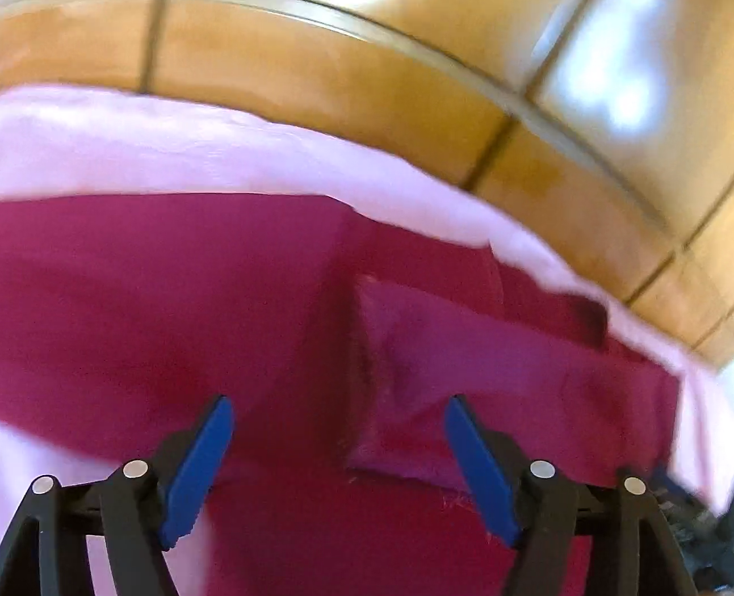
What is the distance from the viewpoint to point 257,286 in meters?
0.158

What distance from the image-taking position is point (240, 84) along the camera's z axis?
288mm

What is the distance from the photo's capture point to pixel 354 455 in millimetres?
130

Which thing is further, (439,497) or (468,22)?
(468,22)

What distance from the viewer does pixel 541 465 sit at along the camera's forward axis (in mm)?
71

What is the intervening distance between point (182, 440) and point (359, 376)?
0.291 ft

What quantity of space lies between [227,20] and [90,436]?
35.3 centimetres

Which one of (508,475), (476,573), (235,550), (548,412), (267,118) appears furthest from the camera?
(267,118)

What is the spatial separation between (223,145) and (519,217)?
1.088 feet

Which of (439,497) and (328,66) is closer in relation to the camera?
(439,497)

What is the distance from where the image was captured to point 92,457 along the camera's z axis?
3.46 inches

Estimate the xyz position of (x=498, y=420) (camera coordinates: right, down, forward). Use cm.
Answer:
(6.8, 6.2, 16.3)

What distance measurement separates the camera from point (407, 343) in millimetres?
160

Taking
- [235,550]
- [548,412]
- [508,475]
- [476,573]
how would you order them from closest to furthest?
[508,475] < [235,550] < [476,573] < [548,412]

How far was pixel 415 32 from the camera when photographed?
0.251m

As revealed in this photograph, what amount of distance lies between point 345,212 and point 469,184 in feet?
0.706

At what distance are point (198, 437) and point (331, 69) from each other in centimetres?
32.7

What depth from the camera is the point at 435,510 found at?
0.426ft

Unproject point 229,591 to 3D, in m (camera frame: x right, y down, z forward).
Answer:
(-0.045, 0.101, 0.081)

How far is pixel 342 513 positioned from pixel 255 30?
14.76 inches

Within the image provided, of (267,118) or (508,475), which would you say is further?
(267,118)

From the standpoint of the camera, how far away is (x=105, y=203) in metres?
0.153

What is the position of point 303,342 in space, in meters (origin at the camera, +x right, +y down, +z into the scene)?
(-0.028, 0.020, 0.153)
